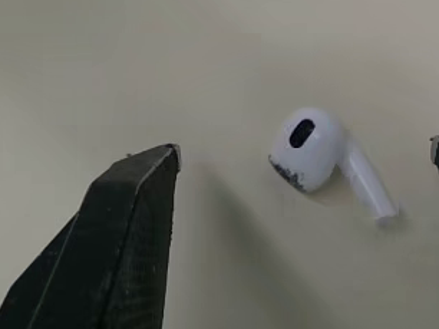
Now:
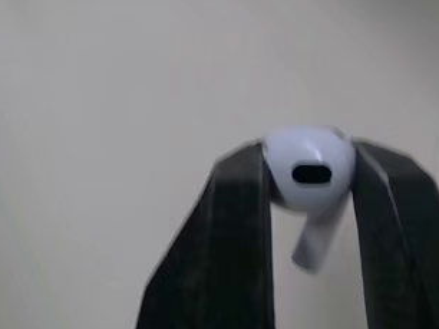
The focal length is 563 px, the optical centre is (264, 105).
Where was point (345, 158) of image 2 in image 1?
moved
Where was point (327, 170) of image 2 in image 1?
moved
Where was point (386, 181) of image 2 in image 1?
on the gripper
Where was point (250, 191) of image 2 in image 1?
on the gripper
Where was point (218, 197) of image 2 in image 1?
on the gripper
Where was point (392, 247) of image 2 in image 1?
on the gripper
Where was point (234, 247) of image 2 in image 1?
on the gripper
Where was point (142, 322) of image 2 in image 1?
on the gripper
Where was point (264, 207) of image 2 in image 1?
on the gripper
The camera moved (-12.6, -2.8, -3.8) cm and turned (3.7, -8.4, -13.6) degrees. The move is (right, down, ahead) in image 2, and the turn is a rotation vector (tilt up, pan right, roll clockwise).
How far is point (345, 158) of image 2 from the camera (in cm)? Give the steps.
Match in image 1: it moved, so can't triangulate
Depth by eye ≈ 9.3 cm
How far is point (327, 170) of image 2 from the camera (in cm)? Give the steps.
Match in image 1: it moved, so can't triangulate
Depth by eye ≈ 9.2 cm
